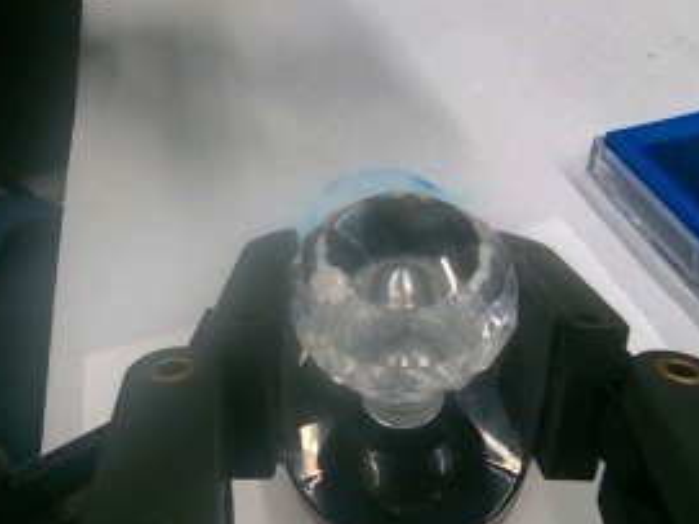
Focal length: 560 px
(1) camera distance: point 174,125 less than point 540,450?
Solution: nope
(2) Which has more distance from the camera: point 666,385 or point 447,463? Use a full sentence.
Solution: Looking at point 447,463 and point 666,385, the one further back is point 447,463.
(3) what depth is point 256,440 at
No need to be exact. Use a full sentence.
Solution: Point 256,440 appears at a camera distance of 75mm.
